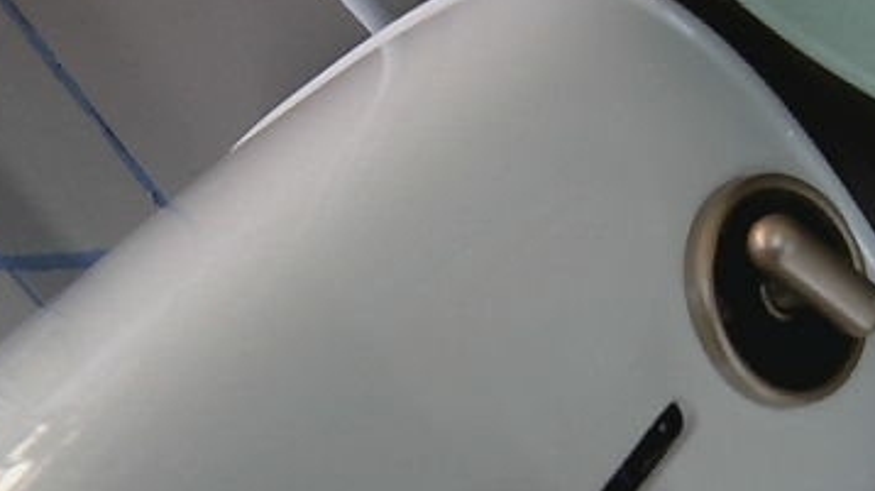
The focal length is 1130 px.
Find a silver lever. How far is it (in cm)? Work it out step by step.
Position in the image: (788, 252)
Edge pixels: (748, 235), (874, 331)
Apparent size = sqrt((874 - 748)**2 + (331 - 235)**2) = 158 px
Physical size ~ 2.6 cm
Distance from the camera = focal length * physical size / apparent size = 1130 * 2.6 / 158 = 18.6 cm
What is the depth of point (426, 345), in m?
0.163
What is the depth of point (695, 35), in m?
0.198
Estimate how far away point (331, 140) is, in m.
0.178
